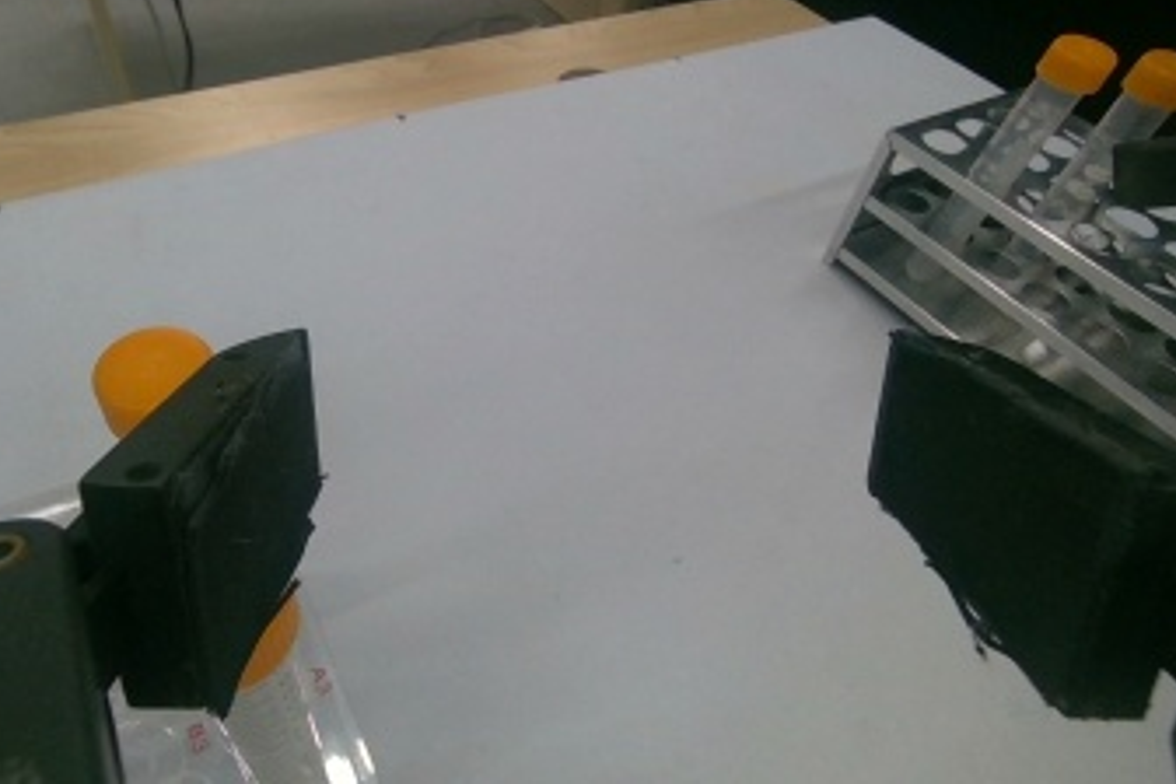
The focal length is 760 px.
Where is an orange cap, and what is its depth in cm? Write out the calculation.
Location: (155, 355)
Edge pixels: (102, 404), (182, 330)
Apparent size = sqrt((182 - 102)^2 + (404 - 330)^2) = 109 px
Physical size ≈ 1.9 cm
Distance = focal length * physical size / apparent size = 760 * 1.9 / 109 = 13.2 cm
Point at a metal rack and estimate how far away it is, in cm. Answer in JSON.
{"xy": [1163, 292], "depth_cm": 25.8}
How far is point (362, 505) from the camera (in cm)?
25.4
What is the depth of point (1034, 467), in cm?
7.4
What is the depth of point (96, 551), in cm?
6.6
